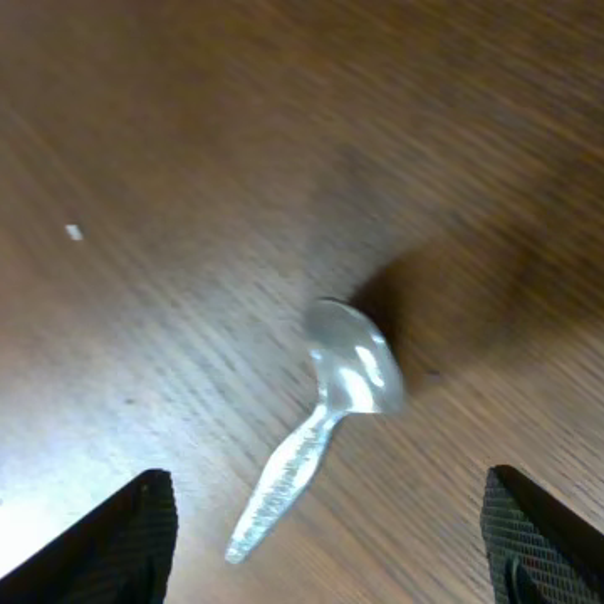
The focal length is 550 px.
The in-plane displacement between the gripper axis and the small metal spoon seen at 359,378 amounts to 0.7 cm to the right and 0.2 cm up.
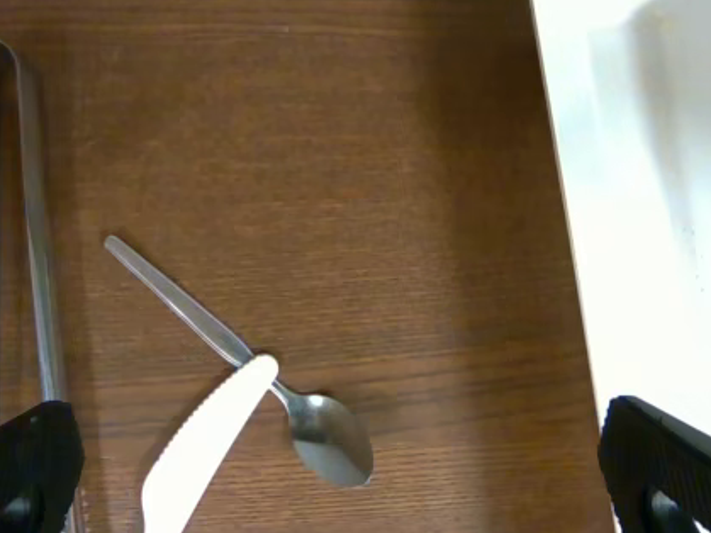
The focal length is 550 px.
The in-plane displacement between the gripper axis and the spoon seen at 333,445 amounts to 0.4 cm to the left and 9.3 cm down.
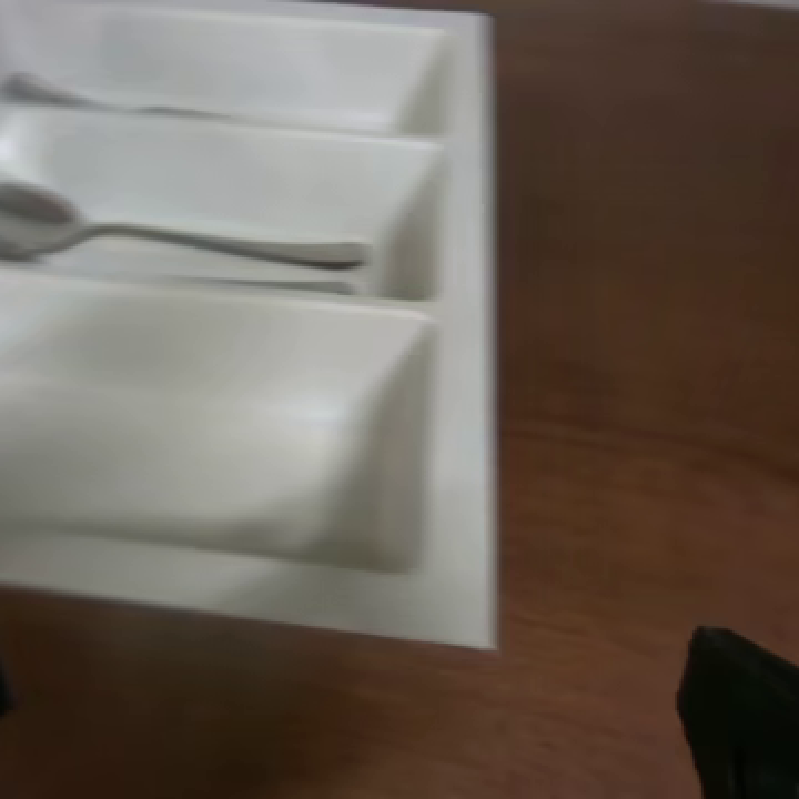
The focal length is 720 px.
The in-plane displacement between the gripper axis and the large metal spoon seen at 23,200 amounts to 14.1 cm to the left and 1.7 cm up.
